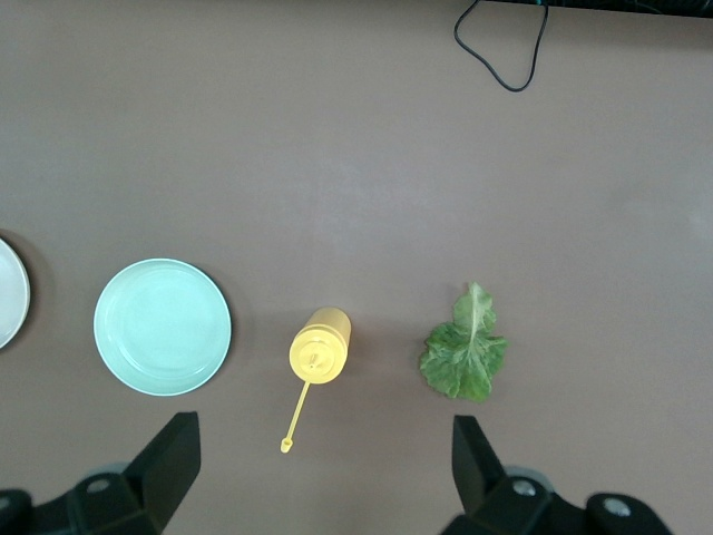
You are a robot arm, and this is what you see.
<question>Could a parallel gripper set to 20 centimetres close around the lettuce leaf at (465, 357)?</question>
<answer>Yes</answer>
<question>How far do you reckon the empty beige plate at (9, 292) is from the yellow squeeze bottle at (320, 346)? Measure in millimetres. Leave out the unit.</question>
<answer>506</answer>
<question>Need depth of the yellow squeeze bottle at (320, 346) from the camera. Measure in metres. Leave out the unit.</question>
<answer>0.461</answer>
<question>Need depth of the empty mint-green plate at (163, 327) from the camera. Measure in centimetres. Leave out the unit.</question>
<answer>63.3</answer>
